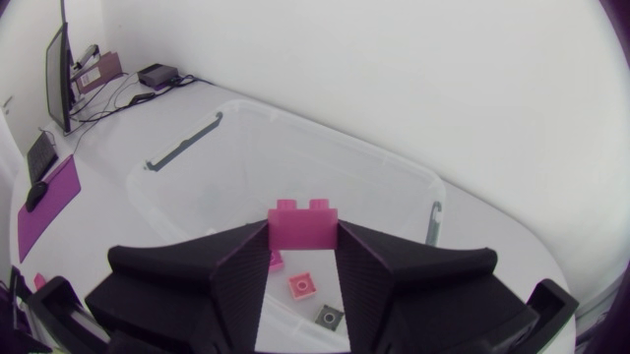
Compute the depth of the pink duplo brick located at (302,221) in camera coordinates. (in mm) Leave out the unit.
96

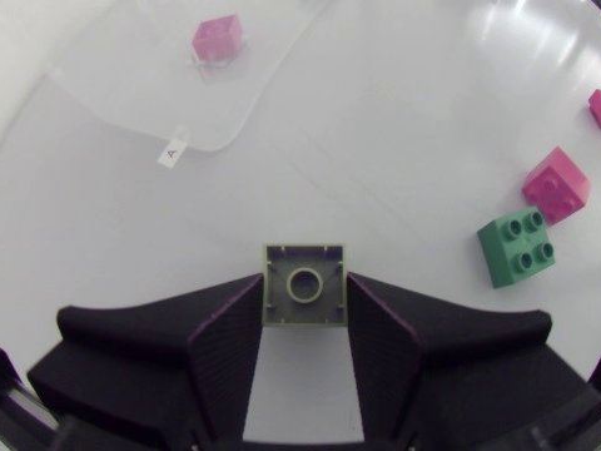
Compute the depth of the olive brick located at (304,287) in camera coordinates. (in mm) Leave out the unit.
103

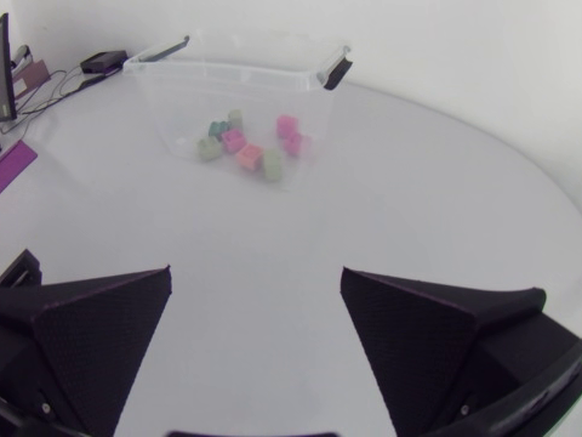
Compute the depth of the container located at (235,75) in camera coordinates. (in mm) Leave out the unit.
239

